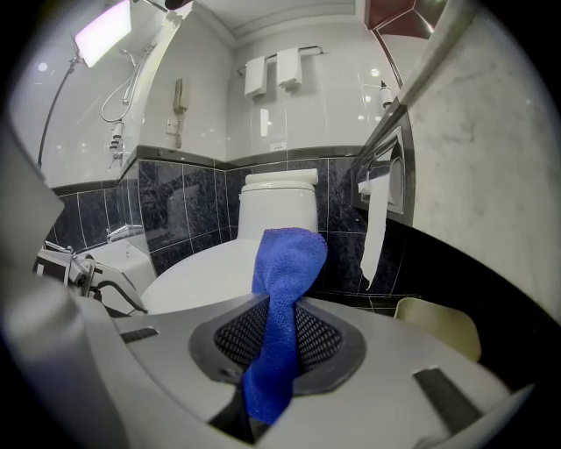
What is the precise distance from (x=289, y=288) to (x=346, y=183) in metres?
0.69

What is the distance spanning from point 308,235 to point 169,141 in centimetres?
78.5

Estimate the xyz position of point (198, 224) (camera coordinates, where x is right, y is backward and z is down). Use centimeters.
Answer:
(-48.3, -69.4, -1.6)

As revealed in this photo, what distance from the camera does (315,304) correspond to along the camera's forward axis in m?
0.09

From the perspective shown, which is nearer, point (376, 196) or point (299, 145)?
point (376, 196)

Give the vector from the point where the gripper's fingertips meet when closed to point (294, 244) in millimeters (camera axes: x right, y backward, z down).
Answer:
(18, -7, -39)

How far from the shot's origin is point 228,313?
6.8 cm

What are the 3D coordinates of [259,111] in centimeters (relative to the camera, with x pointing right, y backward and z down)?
(-14.0, -68.4, -74.6)

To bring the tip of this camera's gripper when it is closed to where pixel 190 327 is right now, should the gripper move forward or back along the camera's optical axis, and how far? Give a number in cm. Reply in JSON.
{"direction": "back", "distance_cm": 5.9}

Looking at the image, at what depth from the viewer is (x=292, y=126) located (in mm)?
652

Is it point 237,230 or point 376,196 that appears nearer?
point 376,196

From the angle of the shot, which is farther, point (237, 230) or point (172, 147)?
point (237, 230)

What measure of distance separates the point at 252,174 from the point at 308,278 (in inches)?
29.98

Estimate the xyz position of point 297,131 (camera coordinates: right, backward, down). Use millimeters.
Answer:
(90, -651, -543)

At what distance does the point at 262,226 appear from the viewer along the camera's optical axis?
2.012 ft

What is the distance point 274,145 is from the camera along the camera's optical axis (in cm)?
71.1

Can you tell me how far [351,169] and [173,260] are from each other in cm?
102.3

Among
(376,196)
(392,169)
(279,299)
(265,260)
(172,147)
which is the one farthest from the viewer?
(172,147)

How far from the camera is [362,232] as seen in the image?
662 mm

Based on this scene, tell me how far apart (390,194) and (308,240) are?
22.4 cm

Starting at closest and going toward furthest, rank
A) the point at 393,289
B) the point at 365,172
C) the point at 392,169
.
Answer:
the point at 392,169
the point at 365,172
the point at 393,289

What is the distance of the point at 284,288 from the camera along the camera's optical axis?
0.10 meters

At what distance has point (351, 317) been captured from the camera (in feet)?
0.21

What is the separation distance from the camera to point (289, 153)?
695 millimetres

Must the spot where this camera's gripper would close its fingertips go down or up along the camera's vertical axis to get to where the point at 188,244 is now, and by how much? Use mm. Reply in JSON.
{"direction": "down", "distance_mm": 38}

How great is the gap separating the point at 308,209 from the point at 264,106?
28.93 inches

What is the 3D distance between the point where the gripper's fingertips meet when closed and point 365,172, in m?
0.47
